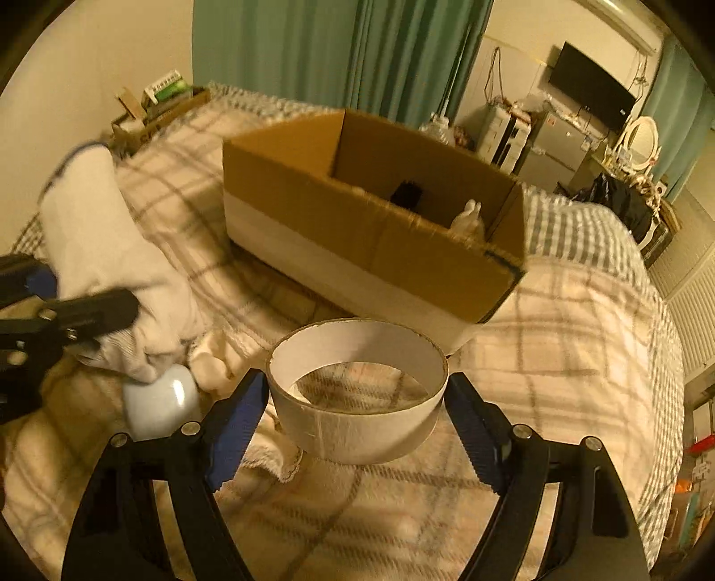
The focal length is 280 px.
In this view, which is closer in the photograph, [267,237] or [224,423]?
[224,423]

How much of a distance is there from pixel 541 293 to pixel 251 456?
0.915 feet

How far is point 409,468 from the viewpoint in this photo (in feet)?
0.398

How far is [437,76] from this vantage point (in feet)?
5.034

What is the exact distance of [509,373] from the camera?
174 millimetres

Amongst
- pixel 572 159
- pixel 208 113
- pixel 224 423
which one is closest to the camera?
pixel 224 423

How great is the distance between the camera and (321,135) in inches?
10.29

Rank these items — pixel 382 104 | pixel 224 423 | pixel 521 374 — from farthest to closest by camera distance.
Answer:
pixel 382 104 > pixel 521 374 > pixel 224 423

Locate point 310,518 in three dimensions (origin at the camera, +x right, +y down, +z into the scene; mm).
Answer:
(-22, 106, 101)

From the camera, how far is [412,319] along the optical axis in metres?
0.176

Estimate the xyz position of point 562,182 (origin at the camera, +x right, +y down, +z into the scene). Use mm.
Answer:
(1442, -823, 1402)

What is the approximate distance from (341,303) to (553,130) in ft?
6.411

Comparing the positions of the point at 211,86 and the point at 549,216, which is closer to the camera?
the point at 549,216

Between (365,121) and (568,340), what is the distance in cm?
30.8

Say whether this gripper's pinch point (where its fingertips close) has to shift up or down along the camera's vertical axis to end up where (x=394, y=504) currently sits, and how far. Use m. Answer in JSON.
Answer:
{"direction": "down", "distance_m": 0.066}

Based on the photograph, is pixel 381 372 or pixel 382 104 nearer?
pixel 381 372

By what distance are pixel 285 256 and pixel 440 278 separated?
0.109 metres

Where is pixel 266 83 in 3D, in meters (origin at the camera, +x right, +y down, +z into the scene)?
(-0.431, -1.026, 0.961)

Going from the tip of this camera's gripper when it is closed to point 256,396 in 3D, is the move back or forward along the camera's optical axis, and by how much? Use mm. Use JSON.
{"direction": "back", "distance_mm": 30}

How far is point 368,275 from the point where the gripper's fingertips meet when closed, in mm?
64

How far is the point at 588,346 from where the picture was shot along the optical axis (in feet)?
0.573

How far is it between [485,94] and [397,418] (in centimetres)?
231.2

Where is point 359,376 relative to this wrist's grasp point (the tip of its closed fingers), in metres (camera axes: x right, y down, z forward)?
(0.001, 0.018, 0.059)

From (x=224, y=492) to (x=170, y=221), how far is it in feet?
0.694

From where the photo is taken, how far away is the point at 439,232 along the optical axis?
0.129 m

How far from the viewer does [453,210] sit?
28.9 centimetres

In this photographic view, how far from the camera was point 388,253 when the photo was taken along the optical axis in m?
0.151
